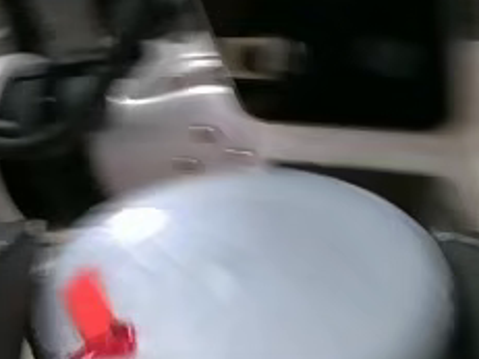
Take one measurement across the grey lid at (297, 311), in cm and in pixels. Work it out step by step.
Actual span ≈ 4.7 cm
Endpoints: (38, 345), (451, 291)
Span in the image = √((451 − 38)² + (345 − 291)²) = 417 px
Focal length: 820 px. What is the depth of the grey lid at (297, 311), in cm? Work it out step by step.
Distance = focal length × actual span ÷ span in the image = 820 × 4.7 ÷ 417 = 9.2 cm
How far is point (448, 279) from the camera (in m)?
0.097
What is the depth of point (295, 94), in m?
0.139
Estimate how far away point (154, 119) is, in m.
0.221
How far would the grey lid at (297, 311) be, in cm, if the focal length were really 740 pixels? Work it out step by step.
Distance = focal length × actual span ÷ span in the image = 740 × 4.7 ÷ 417 = 8.3 cm
